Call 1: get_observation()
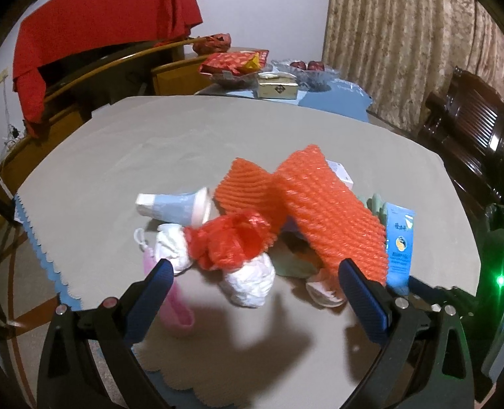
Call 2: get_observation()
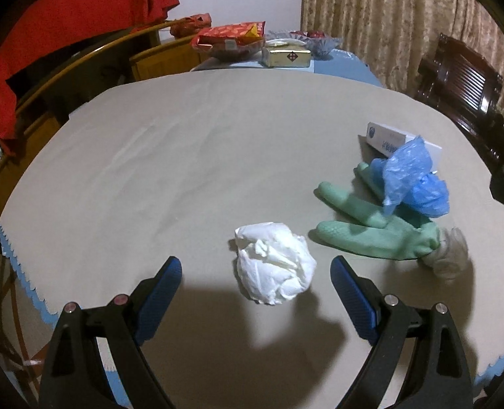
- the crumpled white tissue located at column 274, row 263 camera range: 11.7 cm
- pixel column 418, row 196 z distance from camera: 12.3 cm
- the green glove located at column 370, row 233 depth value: 14.4 cm
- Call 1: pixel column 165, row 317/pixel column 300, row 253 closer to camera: pixel column 165, row 317
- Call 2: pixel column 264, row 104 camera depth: 30.9 cm
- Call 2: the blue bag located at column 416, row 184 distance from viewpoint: 12.5 cm
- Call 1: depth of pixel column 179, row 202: 20.4 cm
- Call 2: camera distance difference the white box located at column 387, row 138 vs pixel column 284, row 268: 6.5 cm
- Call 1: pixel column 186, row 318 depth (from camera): 14.1 cm
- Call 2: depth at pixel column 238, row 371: 10.4 cm
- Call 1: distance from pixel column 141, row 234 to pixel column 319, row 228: 21.9 cm
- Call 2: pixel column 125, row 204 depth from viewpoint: 19.8 cm
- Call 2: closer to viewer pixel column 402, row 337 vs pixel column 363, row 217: pixel column 402, row 337
